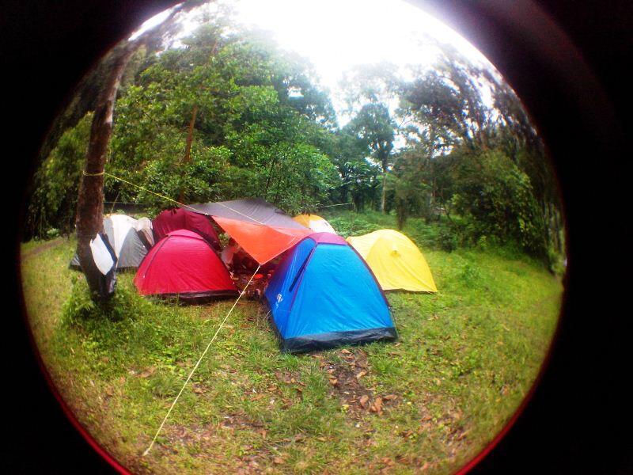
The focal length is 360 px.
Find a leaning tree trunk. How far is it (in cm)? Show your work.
Pixel: (95, 171)
Edge pixels: (92, 297), (114, 52)
Span in pixels = sqrt((114 - 92)**2 + (297 - 52)**2) = 246 px
Real span ~ 318.2 cm
Distance from the camera = focal length * real span / span in pixels = 360 * 318.2 / 246 = 465.7 cm
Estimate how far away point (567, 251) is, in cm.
404.3
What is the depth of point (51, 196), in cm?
447.4
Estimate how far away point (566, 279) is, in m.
4.07
